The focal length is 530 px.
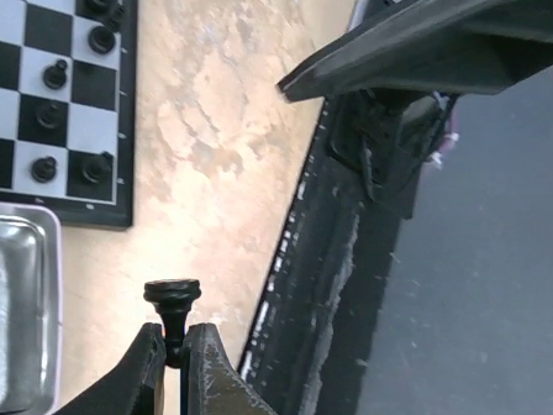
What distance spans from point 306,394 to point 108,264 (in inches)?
7.27

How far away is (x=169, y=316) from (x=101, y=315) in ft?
0.712

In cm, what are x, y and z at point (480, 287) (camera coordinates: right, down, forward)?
(20.5, 8.2, 56.1)

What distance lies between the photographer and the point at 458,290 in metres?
0.539

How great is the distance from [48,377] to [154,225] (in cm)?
13.2

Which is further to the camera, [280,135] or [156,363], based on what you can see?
[280,135]

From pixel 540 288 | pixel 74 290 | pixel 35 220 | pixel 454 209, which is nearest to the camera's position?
pixel 35 220

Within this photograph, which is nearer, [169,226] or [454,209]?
[169,226]

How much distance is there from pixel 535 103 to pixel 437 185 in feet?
0.788

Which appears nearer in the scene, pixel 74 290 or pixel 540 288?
pixel 74 290

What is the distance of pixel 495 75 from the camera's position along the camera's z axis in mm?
158

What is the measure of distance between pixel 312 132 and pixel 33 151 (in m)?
0.249

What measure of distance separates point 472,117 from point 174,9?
357mm

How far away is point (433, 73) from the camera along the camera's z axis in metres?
0.147

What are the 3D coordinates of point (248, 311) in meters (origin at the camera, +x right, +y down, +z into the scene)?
(-0.022, 0.080, 0.401)

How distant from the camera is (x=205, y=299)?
38.2 centimetres

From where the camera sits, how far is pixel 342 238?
1.529 feet

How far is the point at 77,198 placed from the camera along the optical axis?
12.80 inches

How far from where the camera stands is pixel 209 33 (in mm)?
439

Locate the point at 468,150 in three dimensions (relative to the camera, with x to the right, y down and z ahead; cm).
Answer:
(20.3, -6.0, 60.1)

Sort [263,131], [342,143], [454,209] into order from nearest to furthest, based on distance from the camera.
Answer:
1. [263,131]
2. [342,143]
3. [454,209]

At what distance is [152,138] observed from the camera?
385 millimetres

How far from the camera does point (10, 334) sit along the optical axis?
0.967ft
